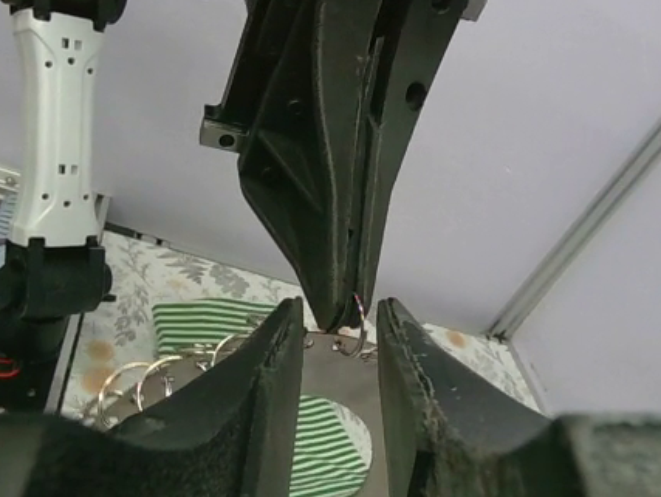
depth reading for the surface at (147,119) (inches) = 31.7
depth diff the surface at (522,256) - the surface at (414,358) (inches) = 37.4
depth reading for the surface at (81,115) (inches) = 20.3
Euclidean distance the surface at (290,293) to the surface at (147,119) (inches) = 12.4
